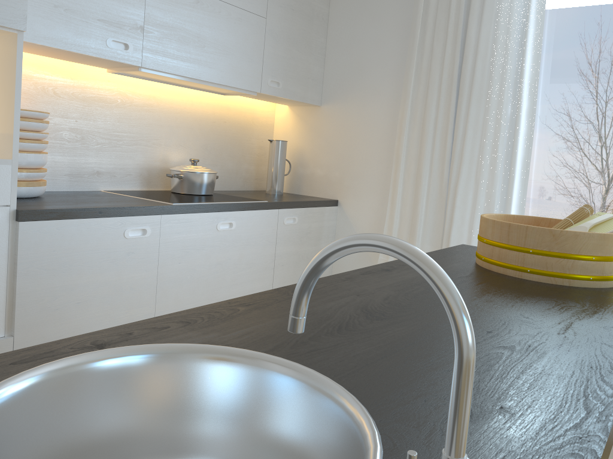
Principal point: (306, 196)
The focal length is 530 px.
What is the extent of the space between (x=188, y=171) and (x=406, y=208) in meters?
1.24

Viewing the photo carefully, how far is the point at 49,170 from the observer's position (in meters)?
2.48

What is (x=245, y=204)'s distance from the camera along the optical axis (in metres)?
2.72

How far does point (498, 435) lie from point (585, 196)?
245cm

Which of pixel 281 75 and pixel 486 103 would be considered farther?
pixel 281 75

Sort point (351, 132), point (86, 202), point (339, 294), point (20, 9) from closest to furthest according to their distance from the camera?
1. point (339, 294)
2. point (20, 9)
3. point (86, 202)
4. point (351, 132)

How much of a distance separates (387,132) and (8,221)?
211 centimetres

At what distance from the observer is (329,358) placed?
0.71 metres

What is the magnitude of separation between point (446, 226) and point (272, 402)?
2339 mm

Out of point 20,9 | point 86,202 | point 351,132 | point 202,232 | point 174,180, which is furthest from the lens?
point 351,132

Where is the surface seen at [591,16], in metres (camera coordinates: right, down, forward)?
(1.42, -0.89, 2.63)

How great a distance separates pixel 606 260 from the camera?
1.32 metres

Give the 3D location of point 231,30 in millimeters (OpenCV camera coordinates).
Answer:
(-391, -872, 2778)

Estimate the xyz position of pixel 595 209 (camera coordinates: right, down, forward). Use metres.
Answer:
(1.43, 0.07, 2.63)

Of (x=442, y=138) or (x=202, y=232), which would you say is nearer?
(x=202, y=232)

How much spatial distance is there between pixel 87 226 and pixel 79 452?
59.9 inches

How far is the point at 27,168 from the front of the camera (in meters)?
2.15

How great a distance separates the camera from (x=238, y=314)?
2.83 feet

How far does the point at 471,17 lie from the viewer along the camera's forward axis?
9.19 feet

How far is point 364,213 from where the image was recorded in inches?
130

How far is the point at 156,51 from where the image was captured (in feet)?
7.94

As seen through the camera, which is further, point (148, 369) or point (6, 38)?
point (6, 38)

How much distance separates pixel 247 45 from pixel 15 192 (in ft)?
4.93
